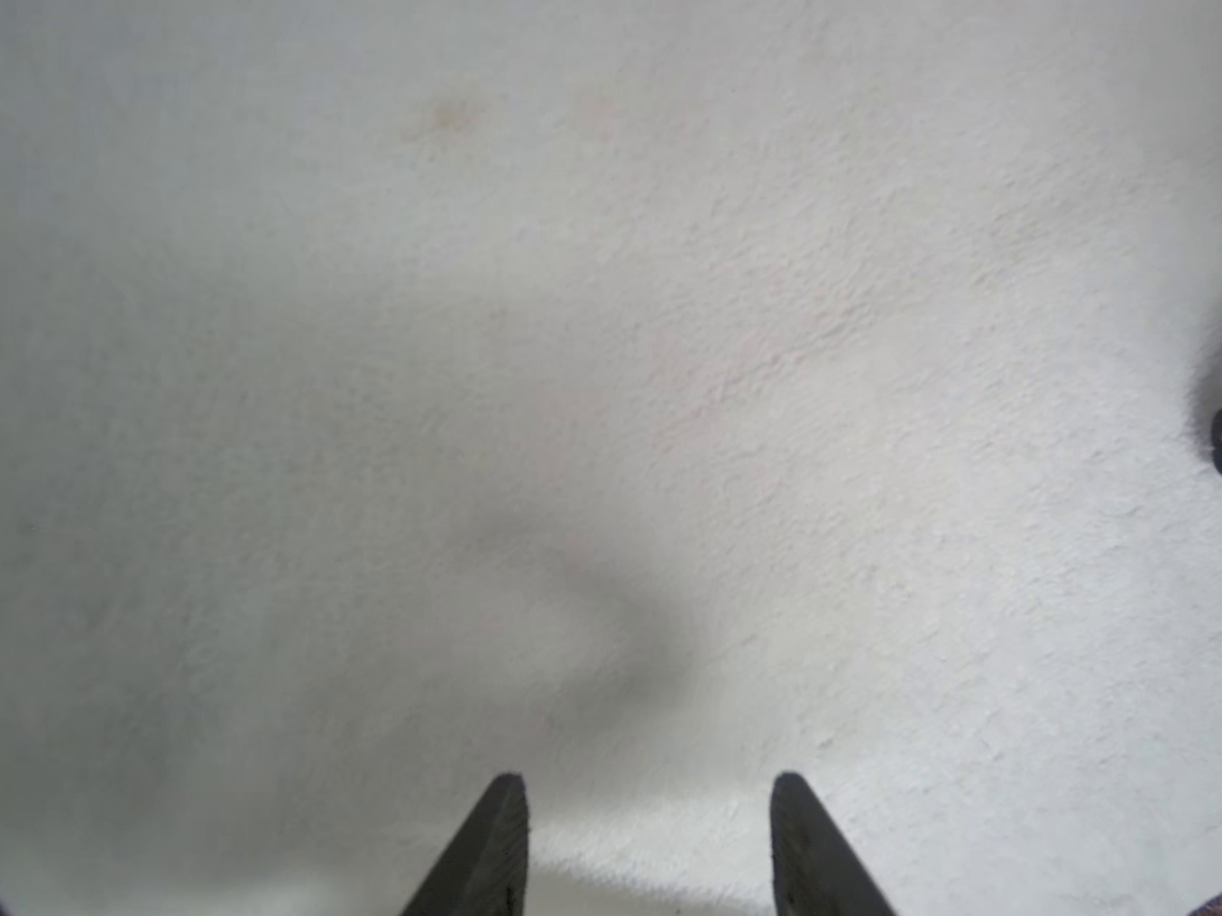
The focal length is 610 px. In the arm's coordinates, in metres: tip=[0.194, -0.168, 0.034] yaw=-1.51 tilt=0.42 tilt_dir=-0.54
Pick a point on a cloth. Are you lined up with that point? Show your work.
Cloth: pixel (558, 352)
Spot straight below the gripper: (606, 716)
Error right in the image: about -0.009 m
Error up in the image: about 0.068 m
Image right, in the arm's axes = (cos(yaw), sin(yaw)) = (cos(-1.51), sin(-1.51)) = (0.061, -0.998)
Image up, in the arm's axes = (-sin(yaw), cos(yaw)) = (0.998, 0.061)
Move = error right * image right + error up * image up = -0.009 * (0.061, -0.998) + 0.068 * (0.998, 0.061) = (0.067, 0.013) m
New position = tip + move = (0.194, -0.168) + (0.067, 0.013) = (0.261, -0.155) m
Length of the move = sqrt(0.067^2 + 0.013^2) = 0.068 m
Lined up (within 0.02 m)? 0.068 >= 0.02, so no
